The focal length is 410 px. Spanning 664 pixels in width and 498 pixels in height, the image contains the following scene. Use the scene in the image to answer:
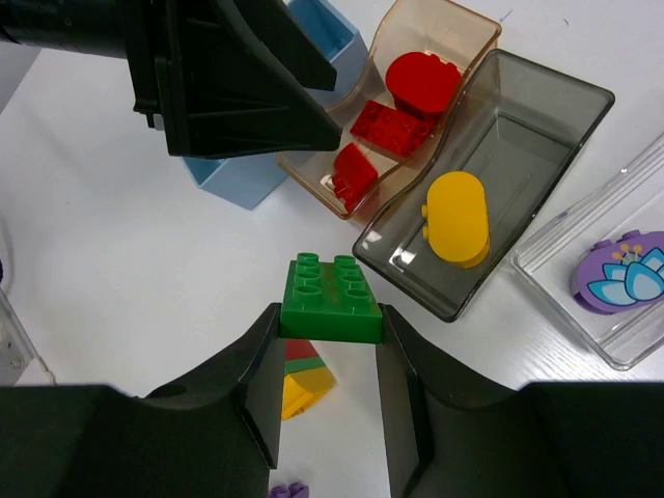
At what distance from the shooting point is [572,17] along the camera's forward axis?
0.303 m

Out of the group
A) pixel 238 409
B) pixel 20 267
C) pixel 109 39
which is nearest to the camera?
pixel 238 409

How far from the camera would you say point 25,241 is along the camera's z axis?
505 millimetres

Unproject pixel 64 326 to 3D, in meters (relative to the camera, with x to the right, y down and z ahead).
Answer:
(-0.305, 0.080, 0.449)

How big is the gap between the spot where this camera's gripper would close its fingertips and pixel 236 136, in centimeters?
11.0

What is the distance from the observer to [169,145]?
191mm

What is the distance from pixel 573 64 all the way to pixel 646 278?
0.168 meters

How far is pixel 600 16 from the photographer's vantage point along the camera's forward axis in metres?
0.296

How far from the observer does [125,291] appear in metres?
0.424

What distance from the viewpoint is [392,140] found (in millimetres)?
314

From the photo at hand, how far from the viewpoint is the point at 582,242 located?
274 millimetres

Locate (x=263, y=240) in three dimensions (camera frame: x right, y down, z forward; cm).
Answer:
(-6.9, -1.2, 37.1)

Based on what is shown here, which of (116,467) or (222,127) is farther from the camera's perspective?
(222,127)

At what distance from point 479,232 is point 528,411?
24.2 cm

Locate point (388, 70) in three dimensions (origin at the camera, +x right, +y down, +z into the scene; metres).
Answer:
(0.038, -0.142, 0.313)

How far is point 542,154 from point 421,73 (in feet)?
0.348

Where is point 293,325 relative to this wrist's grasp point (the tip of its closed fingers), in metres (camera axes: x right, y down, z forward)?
(-0.011, 0.000, -0.024)

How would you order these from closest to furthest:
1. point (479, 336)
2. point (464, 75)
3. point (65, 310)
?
point (464, 75), point (479, 336), point (65, 310)

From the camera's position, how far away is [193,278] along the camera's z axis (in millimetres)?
392

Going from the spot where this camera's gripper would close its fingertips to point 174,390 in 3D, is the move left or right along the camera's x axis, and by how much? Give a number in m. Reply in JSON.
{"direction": "left", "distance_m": 0.026}

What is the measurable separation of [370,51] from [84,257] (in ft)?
1.250

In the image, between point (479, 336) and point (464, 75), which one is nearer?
point (464, 75)

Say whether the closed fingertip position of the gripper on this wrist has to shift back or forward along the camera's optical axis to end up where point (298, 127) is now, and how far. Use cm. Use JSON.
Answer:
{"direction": "forward", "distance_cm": 5.8}

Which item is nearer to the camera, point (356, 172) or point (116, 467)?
point (116, 467)

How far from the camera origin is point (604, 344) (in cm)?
25.9

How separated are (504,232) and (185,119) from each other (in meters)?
0.223

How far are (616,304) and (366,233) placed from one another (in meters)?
0.151
